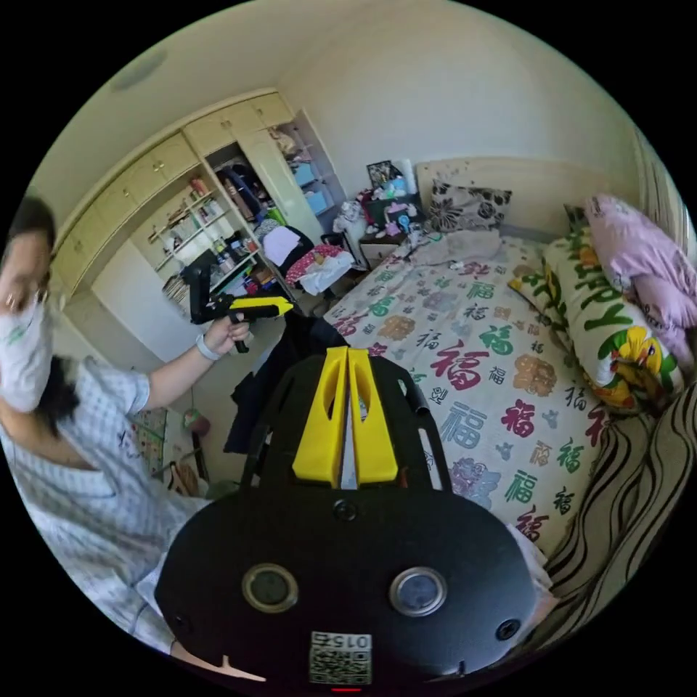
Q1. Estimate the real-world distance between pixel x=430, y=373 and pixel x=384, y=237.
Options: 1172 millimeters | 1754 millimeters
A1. 1754 millimeters

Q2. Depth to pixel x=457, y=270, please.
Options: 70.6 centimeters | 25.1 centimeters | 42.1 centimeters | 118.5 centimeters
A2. 118.5 centimeters

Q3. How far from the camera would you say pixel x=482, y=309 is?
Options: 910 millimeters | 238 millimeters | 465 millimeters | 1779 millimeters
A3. 910 millimeters

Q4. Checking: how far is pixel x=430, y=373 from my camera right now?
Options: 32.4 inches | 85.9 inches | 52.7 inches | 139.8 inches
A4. 32.4 inches

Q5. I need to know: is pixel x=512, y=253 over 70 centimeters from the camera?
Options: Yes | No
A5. Yes

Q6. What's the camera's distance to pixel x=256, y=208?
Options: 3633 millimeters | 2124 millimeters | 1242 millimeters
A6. 2124 millimeters

